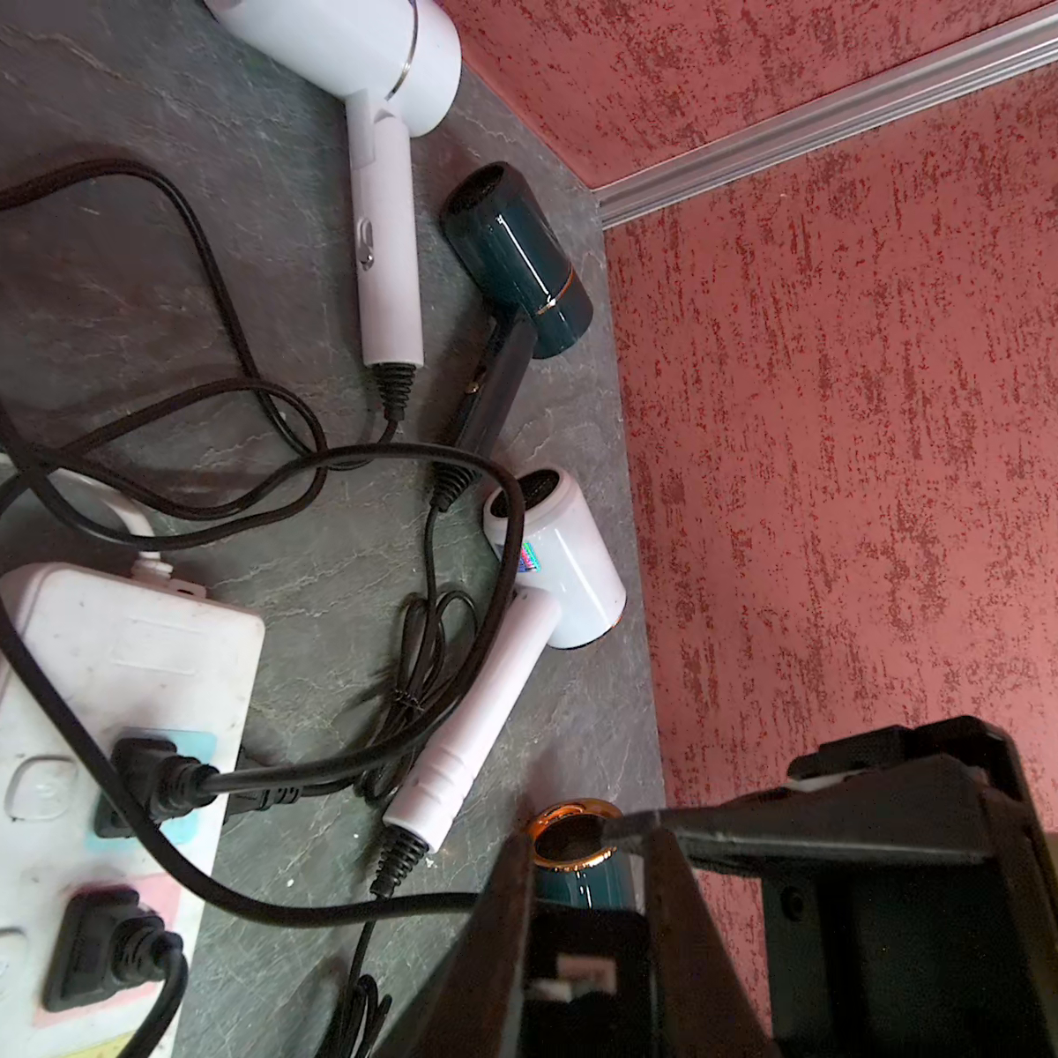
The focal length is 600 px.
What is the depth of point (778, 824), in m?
0.12
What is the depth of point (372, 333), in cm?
32.7
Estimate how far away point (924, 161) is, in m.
0.60
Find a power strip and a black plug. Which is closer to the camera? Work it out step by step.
Power strip: at (150, 655), depth ≈ 20.1 cm
Black plug: at (115, 949), depth ≈ 16.5 cm
Depths: 16.5 < 20.1
Answer: black plug
